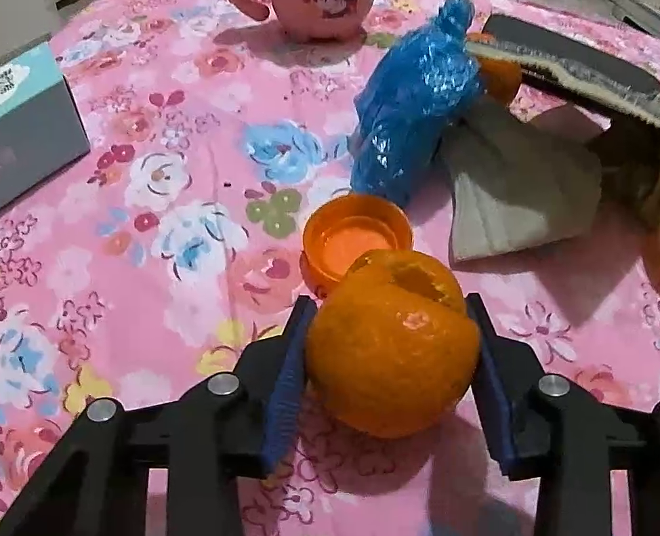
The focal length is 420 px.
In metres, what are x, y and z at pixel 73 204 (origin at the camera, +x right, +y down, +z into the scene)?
(-0.124, -0.025, 0.173)

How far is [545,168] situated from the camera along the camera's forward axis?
0.504ft

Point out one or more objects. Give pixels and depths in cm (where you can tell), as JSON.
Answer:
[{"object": "orange cap", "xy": [357, 242]}, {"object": "flowered cloth", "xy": [49, 261], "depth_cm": 15.5}, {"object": "orange peel", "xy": [392, 340], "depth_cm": 8.9}, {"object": "blue bag", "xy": [415, 112], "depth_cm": 14.4}]

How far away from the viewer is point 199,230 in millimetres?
166

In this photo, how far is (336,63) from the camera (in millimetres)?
235

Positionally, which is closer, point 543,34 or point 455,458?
point 455,458

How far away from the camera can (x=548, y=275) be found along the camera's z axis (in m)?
0.153

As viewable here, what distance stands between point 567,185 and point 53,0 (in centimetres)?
195.1

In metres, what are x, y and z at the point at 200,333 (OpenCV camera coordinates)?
(-0.045, 0.024, 0.142)

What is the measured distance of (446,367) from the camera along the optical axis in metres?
0.088

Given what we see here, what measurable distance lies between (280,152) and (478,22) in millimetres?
209

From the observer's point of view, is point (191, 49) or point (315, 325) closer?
point (315, 325)

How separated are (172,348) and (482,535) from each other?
116mm

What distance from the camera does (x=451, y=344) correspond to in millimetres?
89

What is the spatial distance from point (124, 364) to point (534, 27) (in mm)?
337

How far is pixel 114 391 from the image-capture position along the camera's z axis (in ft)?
0.420

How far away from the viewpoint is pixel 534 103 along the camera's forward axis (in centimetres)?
21.8

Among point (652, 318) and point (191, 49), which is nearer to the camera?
point (652, 318)
